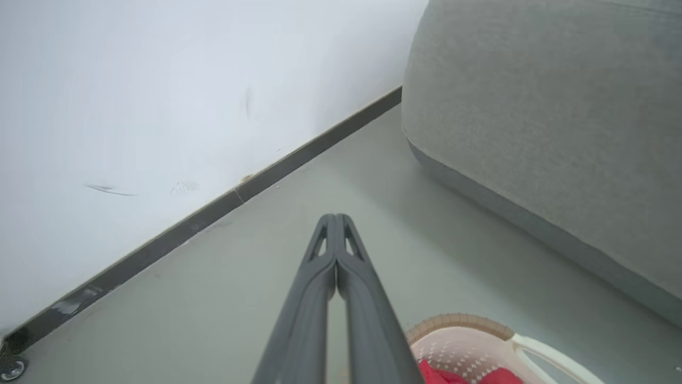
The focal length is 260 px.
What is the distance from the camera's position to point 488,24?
25.8cm

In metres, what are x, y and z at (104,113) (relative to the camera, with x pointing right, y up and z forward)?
(-0.328, 0.123, 0.340)

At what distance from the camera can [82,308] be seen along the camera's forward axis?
1.491 feet

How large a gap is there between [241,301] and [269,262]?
7.9 centimetres

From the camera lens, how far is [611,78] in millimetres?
202

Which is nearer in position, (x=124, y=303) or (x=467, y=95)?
(x=467, y=95)

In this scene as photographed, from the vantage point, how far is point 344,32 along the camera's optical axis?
1.628 ft

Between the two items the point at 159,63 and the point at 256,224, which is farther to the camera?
the point at 256,224

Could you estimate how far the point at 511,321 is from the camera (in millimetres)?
357

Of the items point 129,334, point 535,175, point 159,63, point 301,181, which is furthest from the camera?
point 301,181

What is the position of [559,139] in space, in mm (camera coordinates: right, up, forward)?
(221, 64, 252)

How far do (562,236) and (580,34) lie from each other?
0.232 m

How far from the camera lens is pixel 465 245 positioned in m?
0.438

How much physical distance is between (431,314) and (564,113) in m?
0.299

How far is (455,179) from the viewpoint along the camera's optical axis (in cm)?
41.9

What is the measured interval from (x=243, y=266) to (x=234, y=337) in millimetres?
120

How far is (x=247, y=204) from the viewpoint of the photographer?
56.6cm

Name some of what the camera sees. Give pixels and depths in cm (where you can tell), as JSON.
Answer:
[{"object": "seat", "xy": [533, 107], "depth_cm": 25.7}, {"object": "clothing", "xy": [442, 374]}, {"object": "dark baseboard", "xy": [213, 216], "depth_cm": 53.9}]
